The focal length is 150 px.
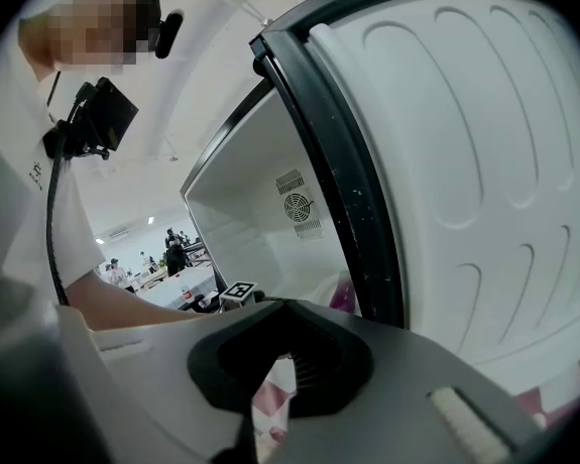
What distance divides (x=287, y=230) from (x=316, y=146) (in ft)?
1.322

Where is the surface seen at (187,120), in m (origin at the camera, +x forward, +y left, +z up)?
(2.527, 2.280, 2.473)

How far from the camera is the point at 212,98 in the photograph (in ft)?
7.574

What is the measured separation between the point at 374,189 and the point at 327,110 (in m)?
0.059

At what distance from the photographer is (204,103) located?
2.330 meters

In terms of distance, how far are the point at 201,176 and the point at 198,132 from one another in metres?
4.216

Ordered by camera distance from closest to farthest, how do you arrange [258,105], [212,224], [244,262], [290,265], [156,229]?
1. [258,105]
2. [212,224]
3. [244,262]
4. [290,265]
5. [156,229]

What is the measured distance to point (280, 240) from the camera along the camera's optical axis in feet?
1.749

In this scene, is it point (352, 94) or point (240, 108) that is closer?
point (352, 94)

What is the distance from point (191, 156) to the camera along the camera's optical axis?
11.659 ft

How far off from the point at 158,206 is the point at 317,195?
4.762 metres

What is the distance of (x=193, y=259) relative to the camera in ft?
7.992

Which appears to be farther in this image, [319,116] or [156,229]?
[156,229]

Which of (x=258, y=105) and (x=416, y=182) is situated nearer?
(x=416, y=182)

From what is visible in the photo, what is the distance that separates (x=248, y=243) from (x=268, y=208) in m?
0.140

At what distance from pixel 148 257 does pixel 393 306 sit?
5473 millimetres

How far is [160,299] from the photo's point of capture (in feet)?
3.445

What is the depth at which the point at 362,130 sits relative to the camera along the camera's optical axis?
0.258 ft

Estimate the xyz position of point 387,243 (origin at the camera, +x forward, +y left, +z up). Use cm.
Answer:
(9.4, -6.7, -0.8)

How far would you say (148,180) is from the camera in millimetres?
3009

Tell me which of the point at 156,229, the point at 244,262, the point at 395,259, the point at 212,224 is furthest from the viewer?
the point at 156,229

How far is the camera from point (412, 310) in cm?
10.2

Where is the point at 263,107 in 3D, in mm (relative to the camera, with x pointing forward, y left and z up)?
(161, 33, 160)
